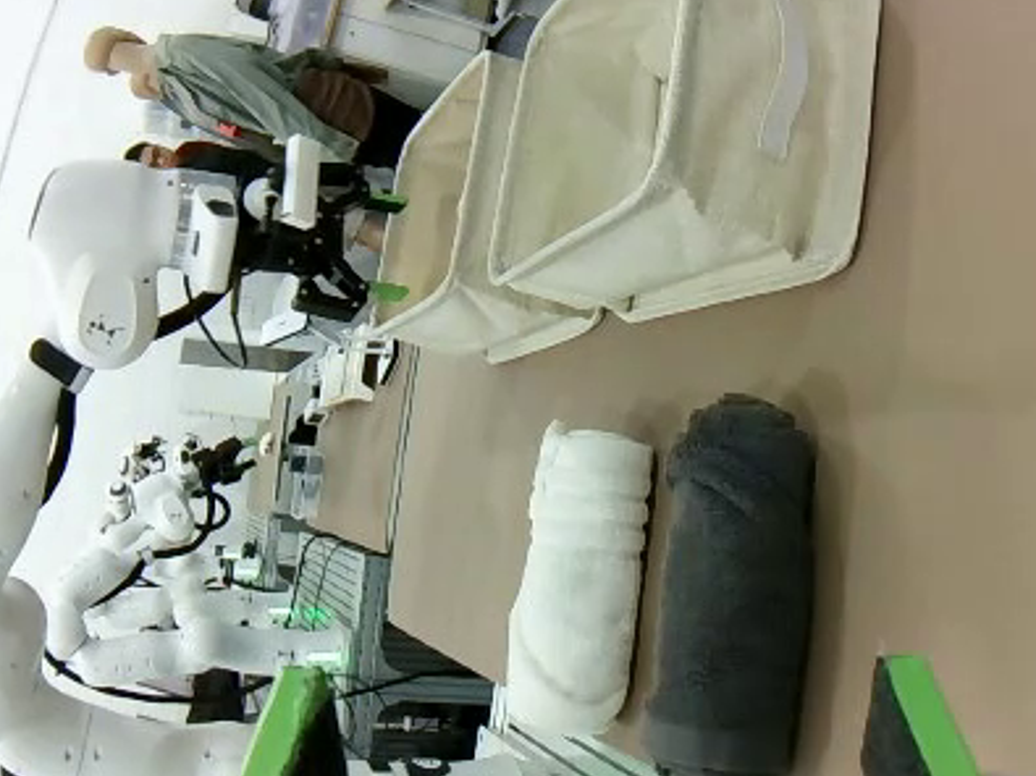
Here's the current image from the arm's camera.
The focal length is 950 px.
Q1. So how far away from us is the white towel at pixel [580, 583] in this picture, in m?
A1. 0.625 m

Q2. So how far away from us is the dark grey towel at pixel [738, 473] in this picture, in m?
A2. 0.482 m

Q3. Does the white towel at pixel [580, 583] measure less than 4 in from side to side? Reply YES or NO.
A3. YES

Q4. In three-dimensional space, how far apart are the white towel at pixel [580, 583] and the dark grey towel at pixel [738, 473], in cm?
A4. 18.5 cm

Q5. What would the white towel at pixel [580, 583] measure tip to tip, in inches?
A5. 8.1 in

